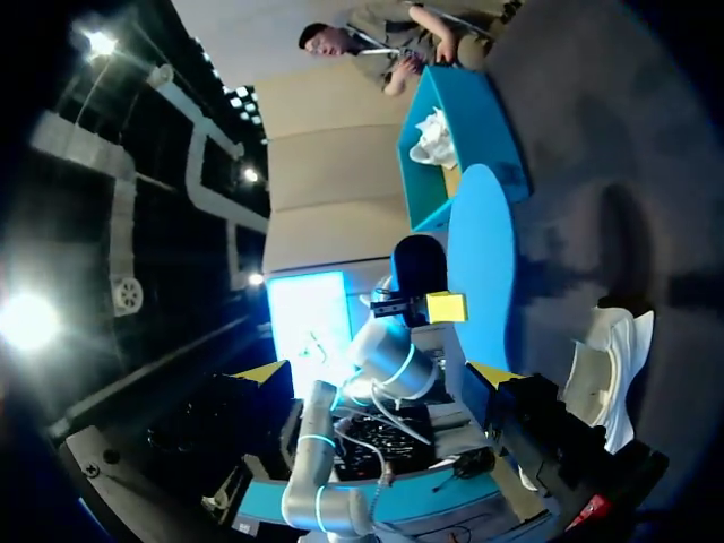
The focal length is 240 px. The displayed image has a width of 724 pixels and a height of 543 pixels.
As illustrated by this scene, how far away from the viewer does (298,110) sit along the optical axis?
70.80 inches

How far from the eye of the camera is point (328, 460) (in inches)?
18.11

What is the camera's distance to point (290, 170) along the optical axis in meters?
2.134

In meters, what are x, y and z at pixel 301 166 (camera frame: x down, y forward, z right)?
(-1.128, 2.137, -0.777)

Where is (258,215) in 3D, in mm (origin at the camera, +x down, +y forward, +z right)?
(-1496, 5035, -2856)

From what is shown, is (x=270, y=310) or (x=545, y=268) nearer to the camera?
(x=545, y=268)

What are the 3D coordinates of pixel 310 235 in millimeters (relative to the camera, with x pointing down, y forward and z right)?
(-379, 2051, -606)

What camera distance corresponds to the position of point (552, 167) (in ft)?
0.894

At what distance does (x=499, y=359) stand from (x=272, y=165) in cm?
260.3

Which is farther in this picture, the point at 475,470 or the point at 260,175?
the point at 260,175

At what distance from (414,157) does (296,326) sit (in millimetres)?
1602

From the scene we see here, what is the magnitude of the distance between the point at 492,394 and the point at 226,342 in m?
5.266

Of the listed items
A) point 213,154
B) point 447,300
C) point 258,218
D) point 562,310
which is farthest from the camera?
point 258,218

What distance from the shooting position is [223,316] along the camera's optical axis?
411.0 cm

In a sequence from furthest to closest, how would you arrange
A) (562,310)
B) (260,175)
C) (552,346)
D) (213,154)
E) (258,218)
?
(258,218) → (260,175) → (213,154) → (552,346) → (562,310)

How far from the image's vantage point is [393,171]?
221.5 centimetres

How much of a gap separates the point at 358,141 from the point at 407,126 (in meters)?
1.864

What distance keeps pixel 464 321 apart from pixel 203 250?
16.115 ft

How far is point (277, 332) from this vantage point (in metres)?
1.789

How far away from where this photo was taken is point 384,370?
0.412 m

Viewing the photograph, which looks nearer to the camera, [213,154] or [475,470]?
[475,470]

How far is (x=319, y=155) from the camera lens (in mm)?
2129

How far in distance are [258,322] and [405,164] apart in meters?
5.401
